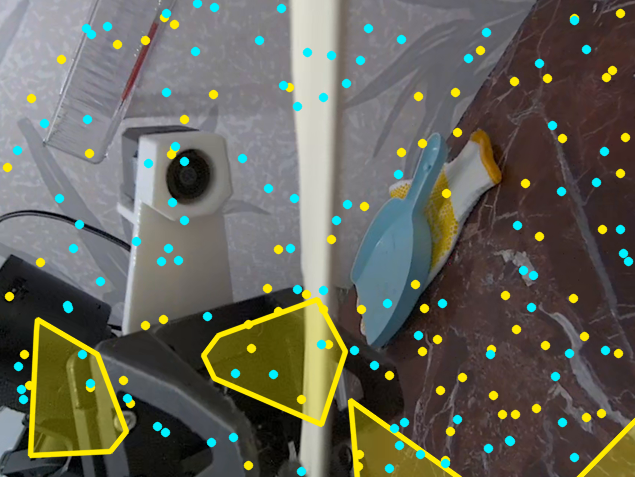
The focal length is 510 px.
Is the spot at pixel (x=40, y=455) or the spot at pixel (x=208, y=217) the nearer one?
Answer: spot at pixel (x=208, y=217)
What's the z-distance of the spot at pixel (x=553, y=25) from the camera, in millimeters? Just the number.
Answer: 462
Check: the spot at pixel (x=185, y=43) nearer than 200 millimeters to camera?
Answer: no
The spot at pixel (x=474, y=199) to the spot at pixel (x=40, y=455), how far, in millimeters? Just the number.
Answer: 375
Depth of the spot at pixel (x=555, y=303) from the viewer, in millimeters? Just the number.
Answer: 347
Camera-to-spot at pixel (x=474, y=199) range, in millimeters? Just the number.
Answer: 464
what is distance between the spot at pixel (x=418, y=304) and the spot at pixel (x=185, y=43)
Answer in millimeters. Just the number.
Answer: 368
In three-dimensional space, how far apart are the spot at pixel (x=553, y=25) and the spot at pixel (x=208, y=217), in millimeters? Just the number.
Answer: 400
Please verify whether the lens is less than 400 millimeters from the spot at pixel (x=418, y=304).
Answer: no
